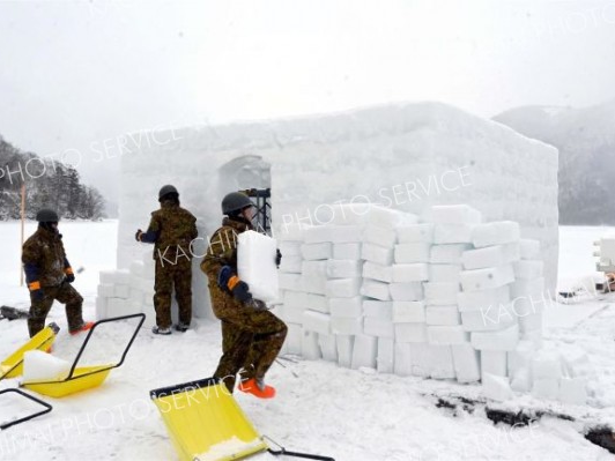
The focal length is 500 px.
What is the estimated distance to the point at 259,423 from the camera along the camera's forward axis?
3.57 metres

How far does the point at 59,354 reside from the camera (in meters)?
5.86

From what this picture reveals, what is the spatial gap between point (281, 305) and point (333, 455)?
7.60 ft

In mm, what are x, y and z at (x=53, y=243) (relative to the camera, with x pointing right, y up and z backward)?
(-3014, -152, -5994)

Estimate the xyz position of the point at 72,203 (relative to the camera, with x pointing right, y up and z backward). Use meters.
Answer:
(-4.85, 0.55, -10.40)

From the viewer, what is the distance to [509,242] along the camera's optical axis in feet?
13.8

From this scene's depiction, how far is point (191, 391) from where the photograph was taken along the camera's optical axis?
3.17m

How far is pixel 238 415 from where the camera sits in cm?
318

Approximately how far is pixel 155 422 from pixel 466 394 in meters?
2.36

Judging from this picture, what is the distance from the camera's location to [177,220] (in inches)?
241

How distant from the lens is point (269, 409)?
383 centimetres

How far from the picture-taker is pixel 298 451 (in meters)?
3.13

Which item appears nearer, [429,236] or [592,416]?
[592,416]

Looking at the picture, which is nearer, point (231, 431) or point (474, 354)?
point (231, 431)

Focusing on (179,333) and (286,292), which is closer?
(286,292)

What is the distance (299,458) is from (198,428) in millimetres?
641

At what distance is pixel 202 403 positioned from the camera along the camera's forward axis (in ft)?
10.4

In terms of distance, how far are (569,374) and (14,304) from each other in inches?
309

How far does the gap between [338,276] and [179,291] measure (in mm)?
2399

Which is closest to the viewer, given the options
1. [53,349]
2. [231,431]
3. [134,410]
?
[231,431]

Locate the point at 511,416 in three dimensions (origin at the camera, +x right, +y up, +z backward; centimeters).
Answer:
(148, -135, -356)

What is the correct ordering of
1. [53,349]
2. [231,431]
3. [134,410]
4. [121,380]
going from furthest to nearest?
[53,349] → [121,380] → [134,410] → [231,431]

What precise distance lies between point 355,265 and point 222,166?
288cm
